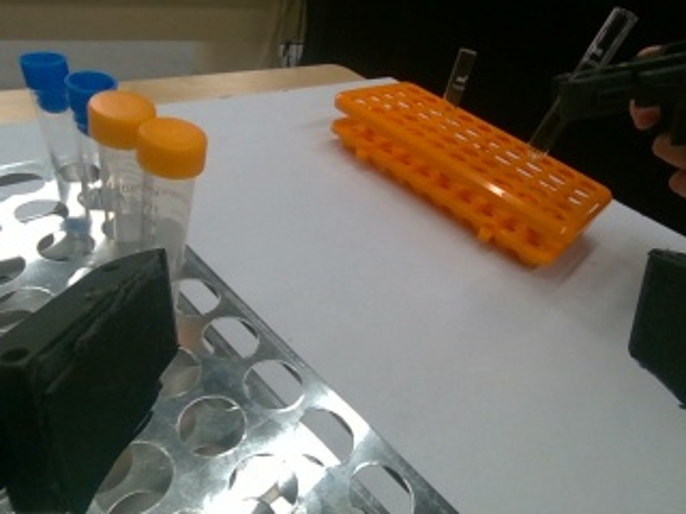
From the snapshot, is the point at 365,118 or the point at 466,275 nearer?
the point at 466,275

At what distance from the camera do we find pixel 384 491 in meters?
0.13

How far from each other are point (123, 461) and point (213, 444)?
2.3 centimetres

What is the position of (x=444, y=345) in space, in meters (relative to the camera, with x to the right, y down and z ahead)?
(0.063, 0.055, 0.285)

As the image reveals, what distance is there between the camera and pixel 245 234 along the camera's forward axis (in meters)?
0.32

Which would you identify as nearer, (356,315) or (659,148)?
(356,315)

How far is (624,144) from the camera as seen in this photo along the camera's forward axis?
0.97 meters

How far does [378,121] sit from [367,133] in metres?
0.04

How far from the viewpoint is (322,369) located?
25.1 cm

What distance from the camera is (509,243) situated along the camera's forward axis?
14.27 inches

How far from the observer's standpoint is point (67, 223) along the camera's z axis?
184mm

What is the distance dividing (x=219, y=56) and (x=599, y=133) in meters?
1.37

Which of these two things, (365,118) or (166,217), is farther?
(365,118)

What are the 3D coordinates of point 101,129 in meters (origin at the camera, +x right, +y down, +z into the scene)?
(-0.077, -0.041, 0.150)

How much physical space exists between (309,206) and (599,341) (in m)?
0.23

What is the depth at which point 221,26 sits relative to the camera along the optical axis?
1672 mm

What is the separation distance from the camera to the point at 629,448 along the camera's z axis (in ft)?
0.84

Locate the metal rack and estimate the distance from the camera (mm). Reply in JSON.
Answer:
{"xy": [254, 407], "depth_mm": 143}
